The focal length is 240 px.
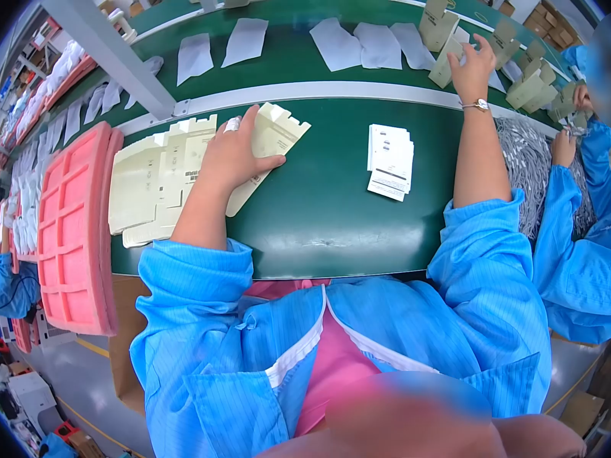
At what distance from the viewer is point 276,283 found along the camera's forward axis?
467mm

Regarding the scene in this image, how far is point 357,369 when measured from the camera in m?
0.20

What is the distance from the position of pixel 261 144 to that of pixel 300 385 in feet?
1.10

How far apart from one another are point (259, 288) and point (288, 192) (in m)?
0.24

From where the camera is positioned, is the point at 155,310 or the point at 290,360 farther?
the point at 155,310

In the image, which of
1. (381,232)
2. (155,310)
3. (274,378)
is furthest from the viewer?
(381,232)

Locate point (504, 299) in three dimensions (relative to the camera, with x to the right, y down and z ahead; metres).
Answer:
(0.191, 0.068, 0.160)

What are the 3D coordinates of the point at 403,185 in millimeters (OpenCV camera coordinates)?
(146, -65, 327)

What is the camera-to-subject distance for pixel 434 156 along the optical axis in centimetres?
33.7

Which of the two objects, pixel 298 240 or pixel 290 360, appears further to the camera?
pixel 298 240

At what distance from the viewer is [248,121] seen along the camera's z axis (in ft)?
1.02

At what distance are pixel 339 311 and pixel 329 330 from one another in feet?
0.08

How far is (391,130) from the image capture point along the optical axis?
0.34 meters

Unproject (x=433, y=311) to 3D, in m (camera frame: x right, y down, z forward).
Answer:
(0.135, 0.088, 0.213)

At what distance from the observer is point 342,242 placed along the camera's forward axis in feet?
1.10

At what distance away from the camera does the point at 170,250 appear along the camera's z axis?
26.1cm

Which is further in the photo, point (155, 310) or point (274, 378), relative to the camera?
point (155, 310)

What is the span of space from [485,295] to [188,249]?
0.33m

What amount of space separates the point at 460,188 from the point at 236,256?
0.33 m

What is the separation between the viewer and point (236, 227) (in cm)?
34.9

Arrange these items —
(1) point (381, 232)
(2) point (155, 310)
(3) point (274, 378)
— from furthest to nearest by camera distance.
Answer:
(1) point (381, 232)
(2) point (155, 310)
(3) point (274, 378)

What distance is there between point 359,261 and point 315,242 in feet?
0.23

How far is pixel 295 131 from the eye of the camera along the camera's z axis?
358mm
